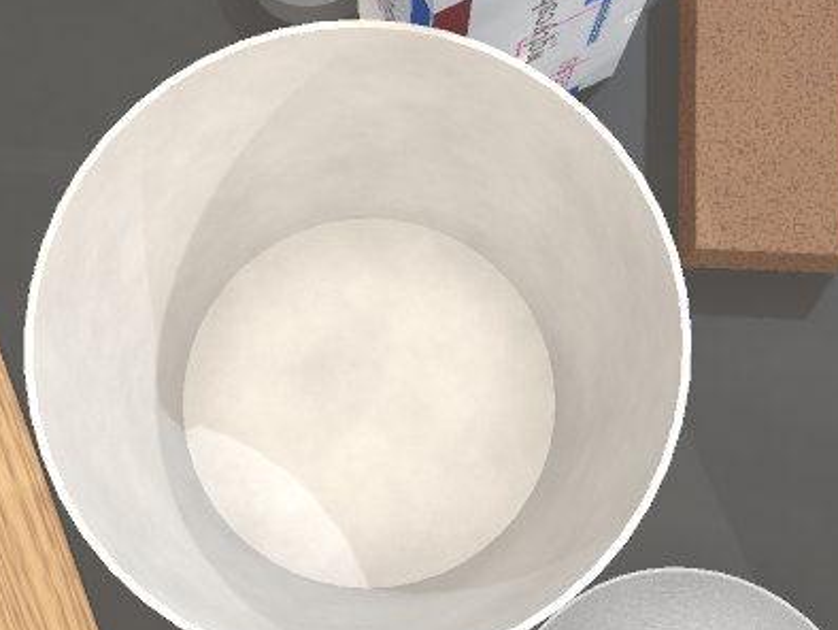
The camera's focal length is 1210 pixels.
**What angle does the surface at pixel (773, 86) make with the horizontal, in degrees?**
0°

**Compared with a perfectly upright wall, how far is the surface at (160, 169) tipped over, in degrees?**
5°

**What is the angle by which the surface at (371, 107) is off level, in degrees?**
84°

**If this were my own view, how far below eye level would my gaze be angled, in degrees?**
79°

